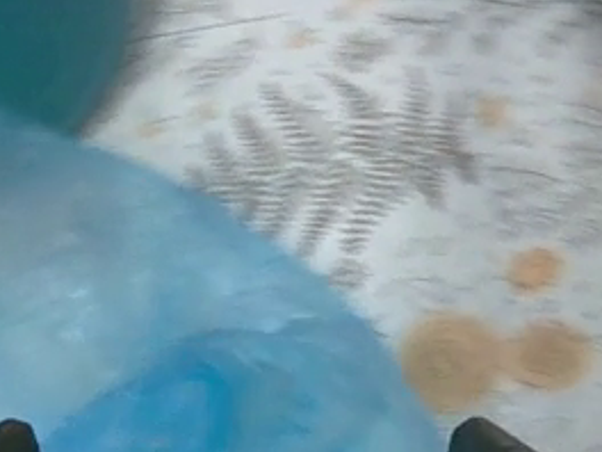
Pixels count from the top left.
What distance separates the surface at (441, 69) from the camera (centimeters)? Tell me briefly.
The surface at (441, 69) sits about 48.5 centimeters away.
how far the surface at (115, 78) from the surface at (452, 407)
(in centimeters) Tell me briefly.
It comes to 25.5 centimeters.
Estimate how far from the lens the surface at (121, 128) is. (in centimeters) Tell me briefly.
Depth: 52.3 centimeters.
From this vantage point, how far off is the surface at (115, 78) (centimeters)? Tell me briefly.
It's about 53.6 centimeters away.
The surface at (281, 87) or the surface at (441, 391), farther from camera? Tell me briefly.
My answer is the surface at (281, 87).
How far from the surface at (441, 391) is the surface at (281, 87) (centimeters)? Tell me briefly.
Straight line: 17.7 centimeters.
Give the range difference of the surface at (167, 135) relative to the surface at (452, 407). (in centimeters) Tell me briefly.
It's 9.4 centimeters farther away.
